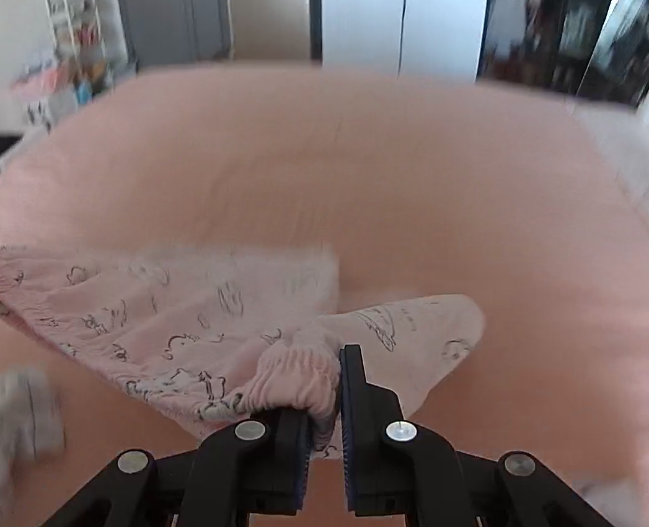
Of the spot at x=354, y=159 and the spot at x=375, y=28, which sits deeper in the scene? Answer: The spot at x=375, y=28 is deeper.
which is nearer, the spot at x=196, y=458 or the spot at x=501, y=367 Answer: The spot at x=196, y=458 is the nearer one.
Quick one: depth of the spot at x=480, y=23, in metres? Roughly is fine. Answer: I'd estimate 1.46 m.
Which is farther away in this picture, the spot at x=347, y=289 or the spot at x=502, y=67? Answer: The spot at x=502, y=67 is deeper.
If I drew a straight line from the spot at x=480, y=23 to the spot at x=501, y=367, how long would it be, in metres? Roughly is fine. Answer: My estimate is 1.72 m.
